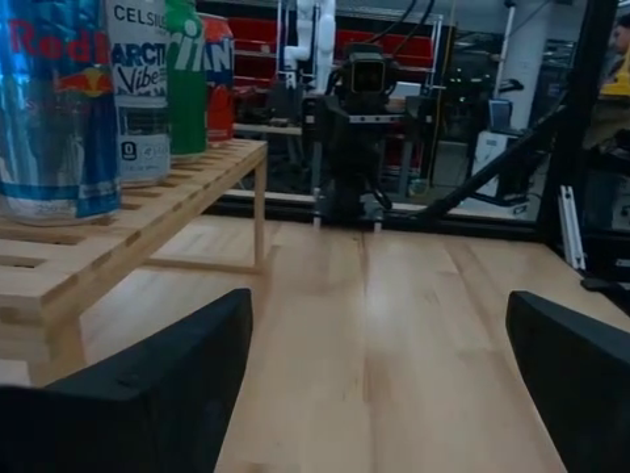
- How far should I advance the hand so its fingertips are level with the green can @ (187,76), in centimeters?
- 25.4 cm ahead.
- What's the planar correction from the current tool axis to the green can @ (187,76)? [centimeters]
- Shift 13.9 cm left and 6.3 cm up.
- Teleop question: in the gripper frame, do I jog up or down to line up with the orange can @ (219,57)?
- It's up in the gripper's frame.
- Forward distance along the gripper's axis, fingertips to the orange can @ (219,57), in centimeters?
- About 34.7 cm.
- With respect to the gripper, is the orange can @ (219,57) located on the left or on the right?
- Hmm, left.
